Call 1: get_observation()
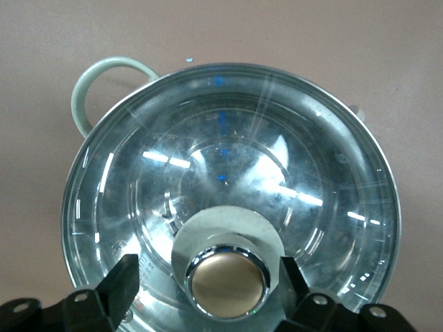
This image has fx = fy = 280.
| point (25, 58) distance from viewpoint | 31.5 centimeters. |
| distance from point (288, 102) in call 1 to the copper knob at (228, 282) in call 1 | 12.3 centimeters. |
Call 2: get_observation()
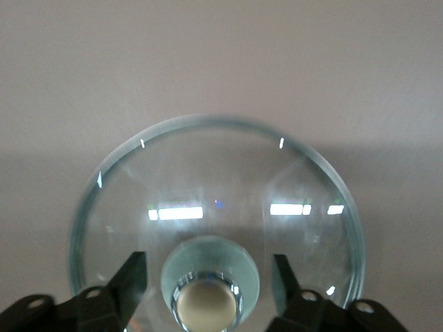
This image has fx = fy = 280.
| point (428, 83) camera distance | 21.6 centimeters. |
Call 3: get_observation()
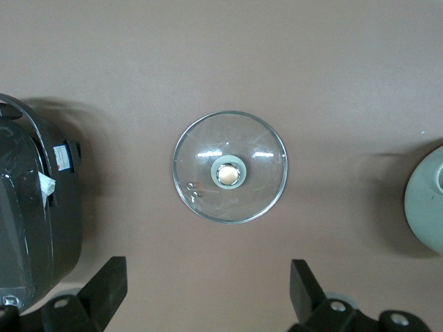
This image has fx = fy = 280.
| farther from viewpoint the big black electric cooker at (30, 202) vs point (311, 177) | Point (311, 177). |
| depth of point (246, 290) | 63.6 centimeters. |
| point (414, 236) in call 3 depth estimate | 59.5 centimeters. |
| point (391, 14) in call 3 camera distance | 52.8 centimeters. |
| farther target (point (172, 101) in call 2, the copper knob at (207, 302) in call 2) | Point (172, 101) in call 2. |
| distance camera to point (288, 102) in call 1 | 19.3 centimeters. |
